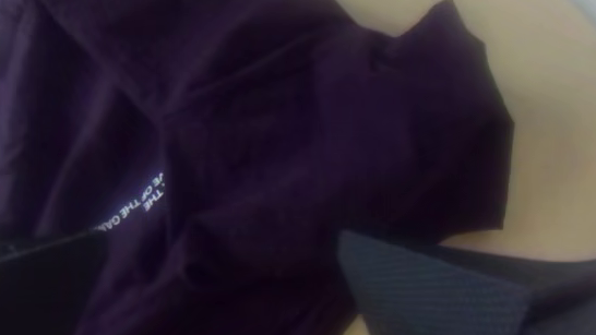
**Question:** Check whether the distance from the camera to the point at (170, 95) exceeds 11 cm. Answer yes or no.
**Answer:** yes

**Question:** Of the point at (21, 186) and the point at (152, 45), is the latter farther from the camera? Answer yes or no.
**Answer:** yes

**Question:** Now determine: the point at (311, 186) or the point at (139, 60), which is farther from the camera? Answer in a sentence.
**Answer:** I think the point at (139, 60).

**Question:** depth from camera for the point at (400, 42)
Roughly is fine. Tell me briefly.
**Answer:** About 22 cm from the camera.

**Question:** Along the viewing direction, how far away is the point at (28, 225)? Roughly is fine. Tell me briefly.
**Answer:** Roughly 22 cm.

